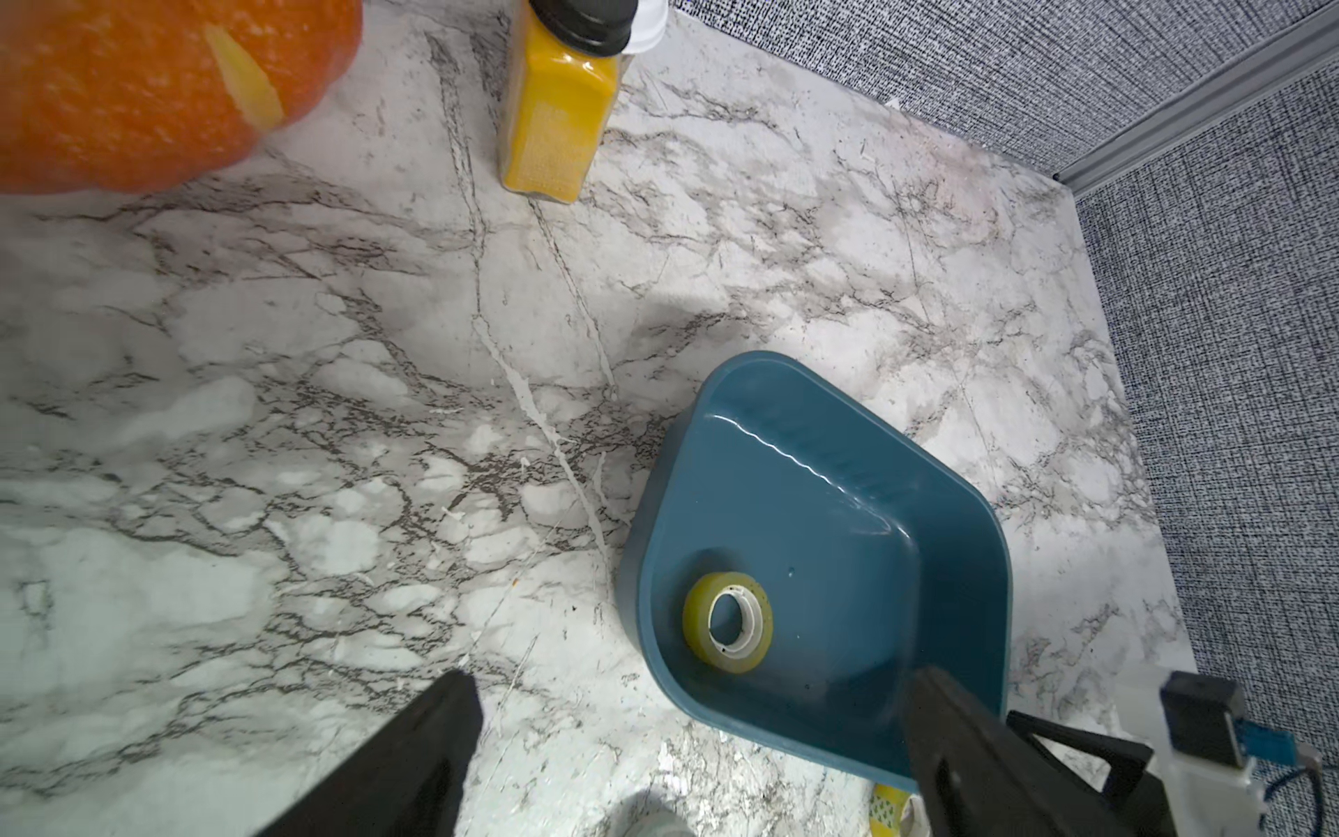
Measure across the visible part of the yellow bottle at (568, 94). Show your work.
True span ≈ 4.5 cm
Endpoints: (508, 81), (613, 104)
Apparent span = √((613 − 508)² + (104 − 81)²) = 107 px
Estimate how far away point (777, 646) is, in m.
0.276
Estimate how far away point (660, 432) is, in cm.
27.0
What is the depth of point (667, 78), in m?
0.322
